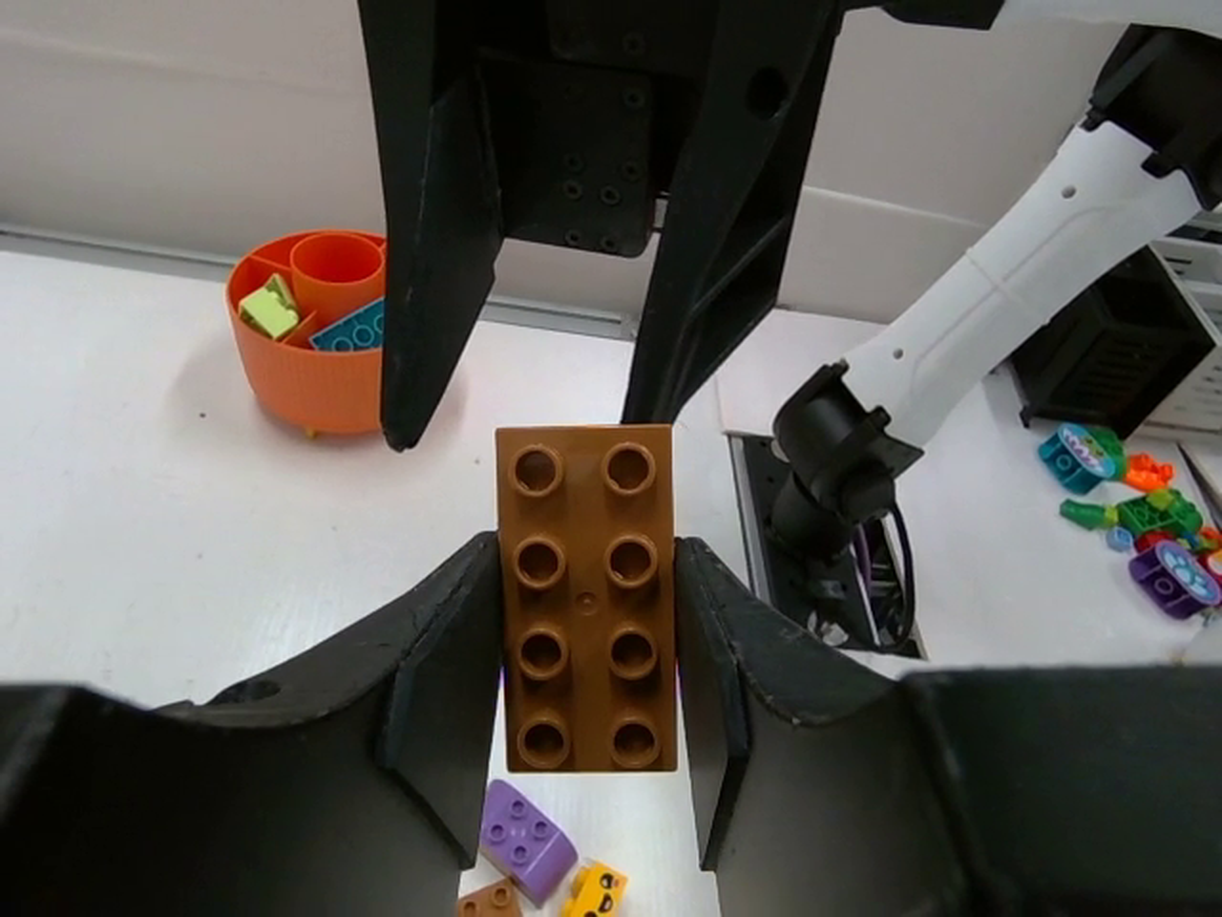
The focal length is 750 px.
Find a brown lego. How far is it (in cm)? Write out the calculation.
Location: (583, 491)
Edge pixels: (584, 429), (590, 771)
Apparent size = √((590 − 584)² + (771 − 429)²) = 342 px
True size ≈ 6.4 cm
Depth = focal length × true size ÷ apparent size = 750 × 6.4 ÷ 342 = 14.0 cm
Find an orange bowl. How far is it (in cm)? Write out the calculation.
Location: (319, 390)
Edge pixels: (300, 426), (306, 233)
Apparent size = √((306 − 300)² + (426 − 233)²) = 193 px
True size ≈ 13.7 cm
Depth = focal length × true size ÷ apparent size = 750 × 13.7 ÷ 193 = 53.2 cm
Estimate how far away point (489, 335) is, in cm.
67.9
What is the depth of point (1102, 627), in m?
0.60
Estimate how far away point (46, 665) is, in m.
0.41
